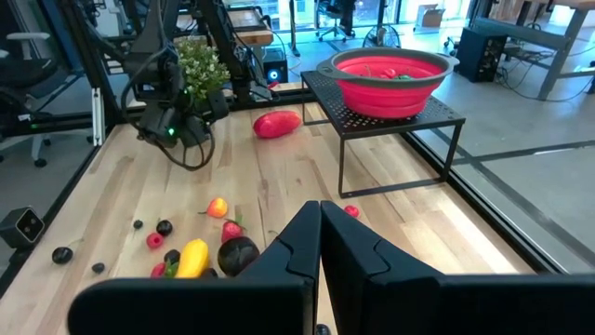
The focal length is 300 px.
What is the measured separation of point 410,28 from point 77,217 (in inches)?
188.14

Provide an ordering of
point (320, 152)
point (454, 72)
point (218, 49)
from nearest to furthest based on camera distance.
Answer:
point (320, 152)
point (218, 49)
point (454, 72)

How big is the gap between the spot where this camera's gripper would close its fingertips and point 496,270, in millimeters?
422

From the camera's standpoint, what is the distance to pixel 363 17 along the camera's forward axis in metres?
3.996

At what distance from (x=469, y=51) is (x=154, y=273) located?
3.473 metres

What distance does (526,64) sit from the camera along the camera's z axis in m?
2.944

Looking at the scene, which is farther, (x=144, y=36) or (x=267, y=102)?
(x=267, y=102)

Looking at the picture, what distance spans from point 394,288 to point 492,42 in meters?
3.497

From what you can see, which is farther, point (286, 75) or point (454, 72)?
point (454, 72)

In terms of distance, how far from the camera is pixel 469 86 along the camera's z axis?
10.080 feet

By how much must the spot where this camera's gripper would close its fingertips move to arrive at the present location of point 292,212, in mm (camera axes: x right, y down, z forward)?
(-15, 59, 415)

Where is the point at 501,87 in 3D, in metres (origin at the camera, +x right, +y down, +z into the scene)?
(2.083, -0.812, 3.016)

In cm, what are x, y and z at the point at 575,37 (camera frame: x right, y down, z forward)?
(216.0, -99.7, 230.4)

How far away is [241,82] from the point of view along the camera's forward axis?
33.22 inches

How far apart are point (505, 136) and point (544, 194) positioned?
2.229ft

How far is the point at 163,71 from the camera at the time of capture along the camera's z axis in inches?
19.42

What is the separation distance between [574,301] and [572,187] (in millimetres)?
2343

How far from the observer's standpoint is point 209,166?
0.653m

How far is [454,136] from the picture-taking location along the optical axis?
1.727 ft

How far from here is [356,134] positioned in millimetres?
474

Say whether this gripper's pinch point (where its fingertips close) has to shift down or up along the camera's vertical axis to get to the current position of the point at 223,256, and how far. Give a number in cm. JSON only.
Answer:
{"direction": "down", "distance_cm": 10.1}

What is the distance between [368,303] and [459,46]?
12.211 feet

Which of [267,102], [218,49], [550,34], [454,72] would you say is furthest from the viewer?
[454,72]

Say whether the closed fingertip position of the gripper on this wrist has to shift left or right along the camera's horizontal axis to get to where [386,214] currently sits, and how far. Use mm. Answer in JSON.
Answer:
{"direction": "right", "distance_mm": 144}

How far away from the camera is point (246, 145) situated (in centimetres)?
72.0

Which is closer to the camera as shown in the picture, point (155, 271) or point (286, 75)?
point (155, 271)

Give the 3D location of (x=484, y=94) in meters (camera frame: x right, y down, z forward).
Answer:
(1.827, -0.703, 2.883)
